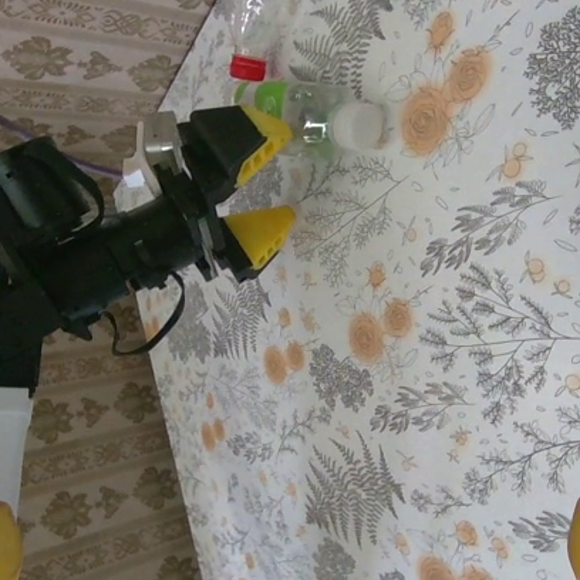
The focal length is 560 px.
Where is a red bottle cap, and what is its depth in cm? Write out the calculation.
Pixel: (245, 67)
Opposite edges: (230, 65), (265, 71)
Size in the image = √((265 - 230)² + (71 - 65)²) = 36 px
True size ≈ 3.2 cm
Distance from the camera = focal length · true size / size in the image = 560 · 3.2 / 36 = 49.8 cm
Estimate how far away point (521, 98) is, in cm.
31.8
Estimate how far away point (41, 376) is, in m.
0.85
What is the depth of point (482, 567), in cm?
38.3
